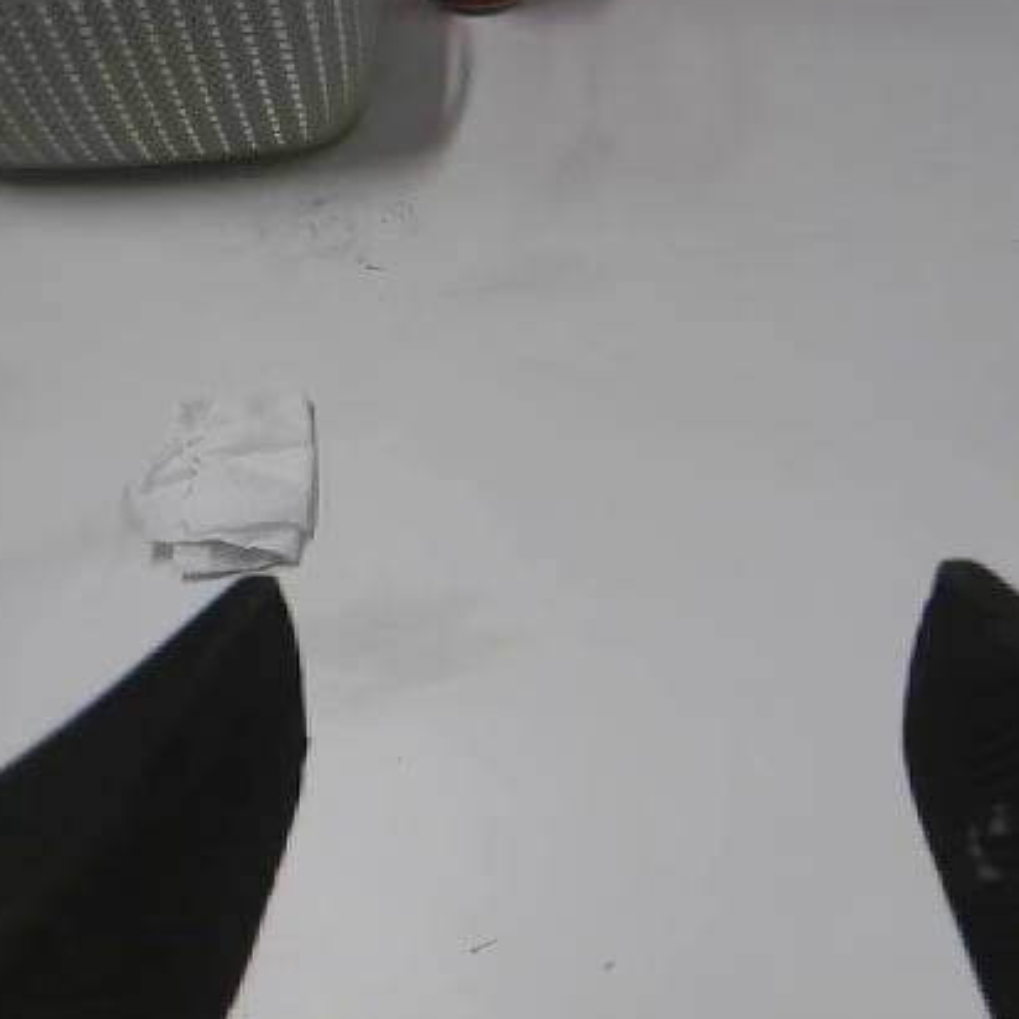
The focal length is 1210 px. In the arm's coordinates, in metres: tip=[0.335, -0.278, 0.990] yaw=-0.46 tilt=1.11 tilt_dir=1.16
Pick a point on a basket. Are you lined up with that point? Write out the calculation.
Basket: pixel (110, 16)
Spot straight below the gripper: below the image
Offset right in the image ≈ -0.176 m
Offset up in the image ≈ 0.314 m
Image right, in the arm's axes = (cos(yaw), sin(yaw)) = (cos(-0.46), sin(-0.46)) = (0.896, -0.444)
Image up, in the arm's axes = (-sin(yaw), cos(yaw)) = (0.444, 0.896)
Move = offset right · image right + offset up · image up = -0.176 · (0.896, -0.444) + 0.314 · (0.444, 0.896) = (-0.018, 0.359) m
New position = tip + move = (0.335, -0.278) + (-0.018, 0.359) = (0.317, 0.081) m
Length of the move = √((-0.018)² + 0.359²) = 0.359 m
Lined up (within 0.02 m)? 0.359 ≥ 0.02, so no
